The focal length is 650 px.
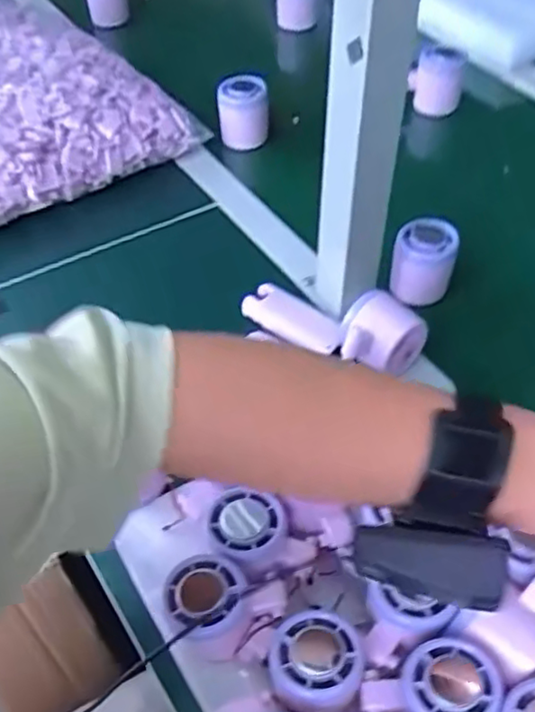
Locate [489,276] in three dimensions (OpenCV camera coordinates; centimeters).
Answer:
(28.1, -7.8, 88.5)

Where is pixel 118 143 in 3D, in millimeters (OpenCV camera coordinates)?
(-163, -206, 807)

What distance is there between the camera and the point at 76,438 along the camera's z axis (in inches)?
10.25

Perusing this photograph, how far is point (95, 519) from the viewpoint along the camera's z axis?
0.28 metres

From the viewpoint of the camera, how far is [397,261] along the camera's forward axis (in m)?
0.65

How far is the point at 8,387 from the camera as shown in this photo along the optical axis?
25.4 centimetres

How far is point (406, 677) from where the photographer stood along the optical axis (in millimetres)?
338

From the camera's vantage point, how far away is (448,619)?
0.36 metres

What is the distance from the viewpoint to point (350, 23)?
0.49 meters

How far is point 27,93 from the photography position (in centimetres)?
84.4

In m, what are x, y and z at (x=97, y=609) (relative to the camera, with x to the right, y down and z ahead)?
(-0.155, 0.235, 0.549)

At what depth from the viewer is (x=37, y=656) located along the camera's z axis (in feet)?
1.71

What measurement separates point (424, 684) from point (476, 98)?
80.6cm
